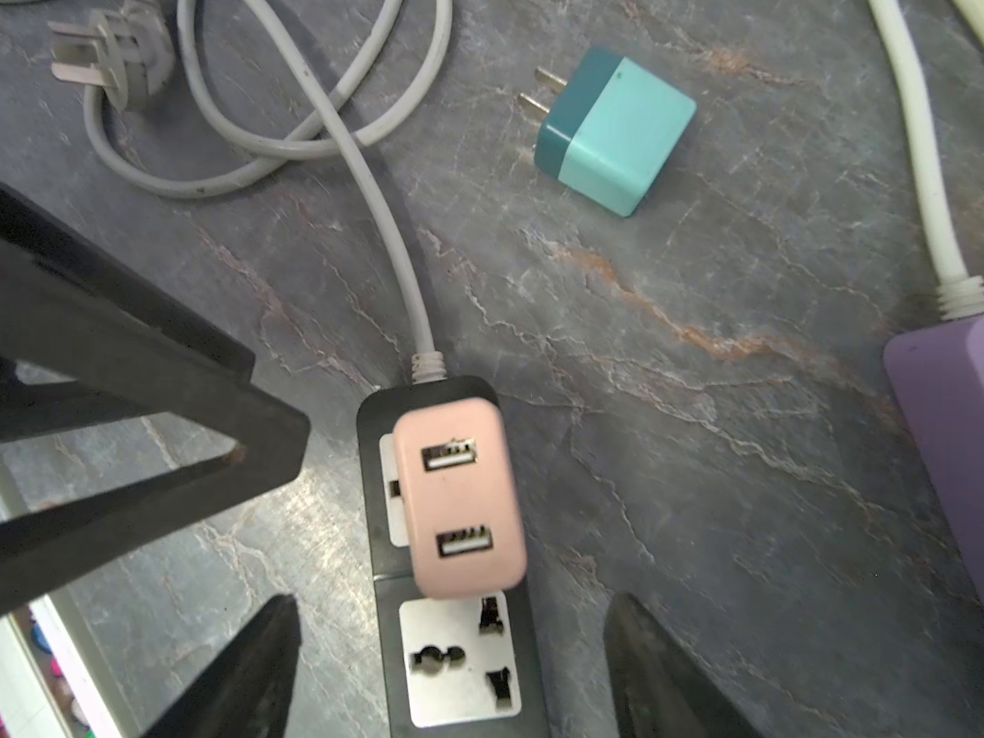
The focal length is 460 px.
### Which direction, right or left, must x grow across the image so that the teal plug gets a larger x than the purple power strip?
Left

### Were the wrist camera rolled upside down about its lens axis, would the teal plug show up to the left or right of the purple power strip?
Right

